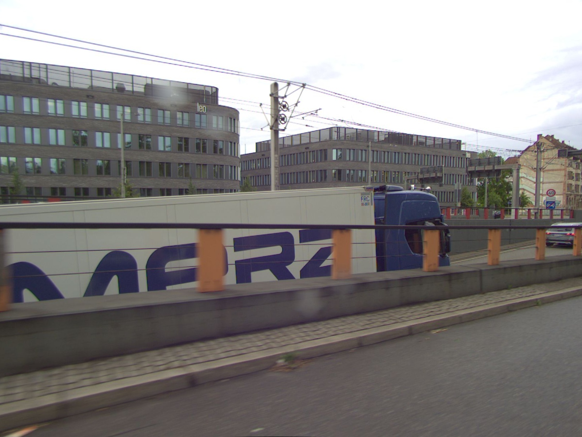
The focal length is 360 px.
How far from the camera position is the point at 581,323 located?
232 inches

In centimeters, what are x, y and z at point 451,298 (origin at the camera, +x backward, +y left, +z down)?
(-641, -284, 135)

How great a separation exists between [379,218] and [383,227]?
0.28 metres

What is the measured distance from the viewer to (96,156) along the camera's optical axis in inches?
1873

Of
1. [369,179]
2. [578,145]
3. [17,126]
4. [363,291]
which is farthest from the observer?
[369,179]

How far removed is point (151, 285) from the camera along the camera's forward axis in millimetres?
5106

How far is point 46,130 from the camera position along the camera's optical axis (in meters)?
45.0

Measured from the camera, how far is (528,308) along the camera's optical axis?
21.8 feet

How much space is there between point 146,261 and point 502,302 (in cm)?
619

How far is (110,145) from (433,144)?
203ft

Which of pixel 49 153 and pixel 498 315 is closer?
pixel 498 315

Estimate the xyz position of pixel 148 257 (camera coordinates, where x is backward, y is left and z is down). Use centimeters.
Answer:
(-510, 205, 54)

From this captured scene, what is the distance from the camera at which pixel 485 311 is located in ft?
19.9

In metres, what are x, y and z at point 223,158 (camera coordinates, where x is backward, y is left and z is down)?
(-56.03, 10.64, -9.12)

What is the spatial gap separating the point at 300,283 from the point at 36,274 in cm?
406

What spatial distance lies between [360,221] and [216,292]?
426 cm

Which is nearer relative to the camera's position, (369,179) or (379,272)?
(379,272)

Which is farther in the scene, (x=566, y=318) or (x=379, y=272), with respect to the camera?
(x=379, y=272)

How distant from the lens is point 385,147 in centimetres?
7042

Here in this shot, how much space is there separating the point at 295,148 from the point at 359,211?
215ft

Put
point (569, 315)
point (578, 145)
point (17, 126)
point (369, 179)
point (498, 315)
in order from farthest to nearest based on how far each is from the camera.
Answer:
point (369, 179)
point (17, 126)
point (578, 145)
point (569, 315)
point (498, 315)

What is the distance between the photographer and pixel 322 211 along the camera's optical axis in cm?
683

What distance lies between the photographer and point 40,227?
438 centimetres
